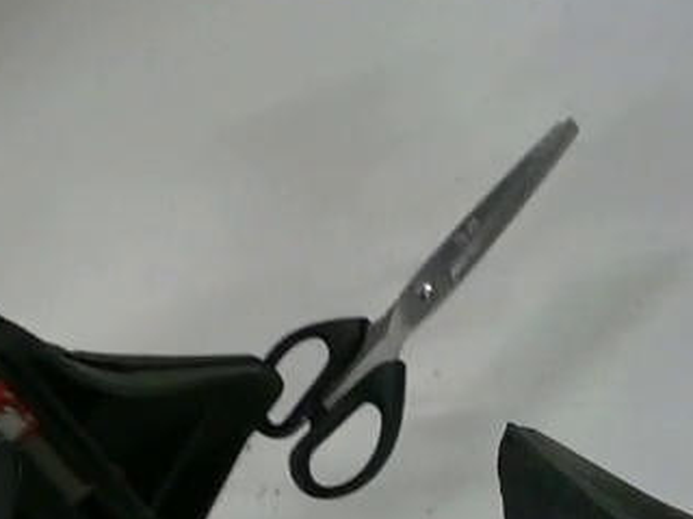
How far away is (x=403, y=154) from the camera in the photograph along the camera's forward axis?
0.434 m

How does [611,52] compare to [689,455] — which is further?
[611,52]

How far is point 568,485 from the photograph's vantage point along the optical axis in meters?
0.113

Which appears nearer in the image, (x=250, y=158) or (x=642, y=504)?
(x=642, y=504)

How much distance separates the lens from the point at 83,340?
59.4 cm

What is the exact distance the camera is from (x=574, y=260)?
36.2 cm

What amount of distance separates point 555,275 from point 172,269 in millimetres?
265

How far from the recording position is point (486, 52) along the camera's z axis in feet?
1.354

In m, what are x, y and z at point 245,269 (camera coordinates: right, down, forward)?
(-0.059, 0.006, 0.494)

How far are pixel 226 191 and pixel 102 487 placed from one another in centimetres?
29.1

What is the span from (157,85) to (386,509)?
13.34 inches

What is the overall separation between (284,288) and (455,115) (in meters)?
0.131

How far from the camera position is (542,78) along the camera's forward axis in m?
0.389

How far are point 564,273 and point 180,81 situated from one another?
313mm

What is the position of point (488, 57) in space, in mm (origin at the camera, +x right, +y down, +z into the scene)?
(65, -93, 411)

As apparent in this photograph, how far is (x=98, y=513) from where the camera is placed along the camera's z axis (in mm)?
249

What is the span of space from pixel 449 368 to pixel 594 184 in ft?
0.331

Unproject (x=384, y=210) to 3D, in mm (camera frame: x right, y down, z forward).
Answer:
(18, -24, 435)

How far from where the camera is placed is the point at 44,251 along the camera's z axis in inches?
25.71

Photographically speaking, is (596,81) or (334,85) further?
(334,85)

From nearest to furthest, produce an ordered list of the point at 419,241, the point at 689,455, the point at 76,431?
the point at 76,431 → the point at 689,455 → the point at 419,241

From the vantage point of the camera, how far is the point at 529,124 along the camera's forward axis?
0.390 meters

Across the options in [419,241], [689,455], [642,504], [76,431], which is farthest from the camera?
[419,241]
